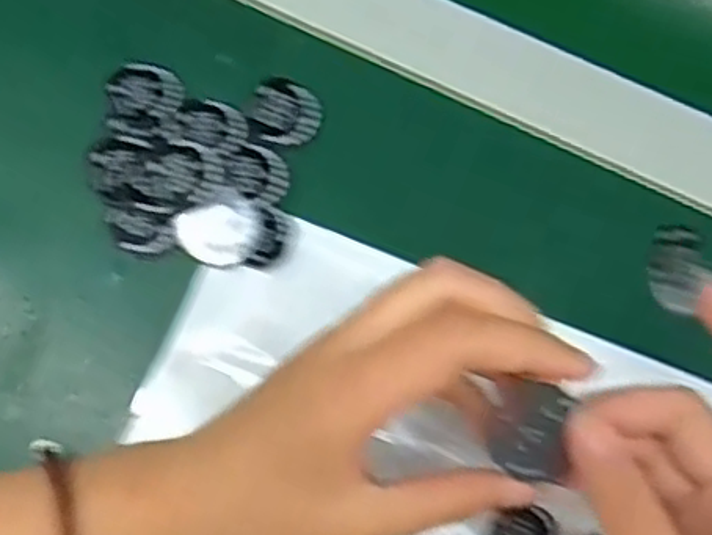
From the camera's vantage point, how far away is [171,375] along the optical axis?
344 mm

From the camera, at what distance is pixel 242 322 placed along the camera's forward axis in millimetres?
351

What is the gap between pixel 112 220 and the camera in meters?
0.353

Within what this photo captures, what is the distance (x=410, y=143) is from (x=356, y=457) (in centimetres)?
25.5

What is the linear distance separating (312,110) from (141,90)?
74 millimetres

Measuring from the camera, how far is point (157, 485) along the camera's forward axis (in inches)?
11.02

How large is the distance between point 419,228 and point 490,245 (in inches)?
1.53

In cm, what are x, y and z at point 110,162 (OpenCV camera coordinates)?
(-10.2, -4.4, 35.4)

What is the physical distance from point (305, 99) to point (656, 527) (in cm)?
21.5

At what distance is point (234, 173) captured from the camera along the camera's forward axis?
1.182 ft

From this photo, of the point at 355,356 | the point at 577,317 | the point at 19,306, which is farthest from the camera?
the point at 577,317

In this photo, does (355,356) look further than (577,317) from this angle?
No

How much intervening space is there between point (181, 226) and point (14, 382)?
91 mm

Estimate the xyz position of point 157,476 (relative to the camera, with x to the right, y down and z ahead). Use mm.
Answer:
(-65, 68, 282)

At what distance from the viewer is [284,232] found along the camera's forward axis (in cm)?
36.1

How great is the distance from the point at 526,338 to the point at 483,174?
0.234 meters

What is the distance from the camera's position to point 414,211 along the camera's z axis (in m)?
0.489

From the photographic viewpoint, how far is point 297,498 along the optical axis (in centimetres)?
26.5

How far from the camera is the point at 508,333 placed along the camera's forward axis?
25.5 cm

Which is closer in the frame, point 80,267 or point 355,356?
point 355,356

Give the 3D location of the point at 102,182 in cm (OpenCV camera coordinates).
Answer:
(-10.4, -3.5, 35.1)

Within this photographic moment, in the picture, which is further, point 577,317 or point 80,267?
point 577,317

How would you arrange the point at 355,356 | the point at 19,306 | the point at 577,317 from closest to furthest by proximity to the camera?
1. the point at 355,356
2. the point at 19,306
3. the point at 577,317
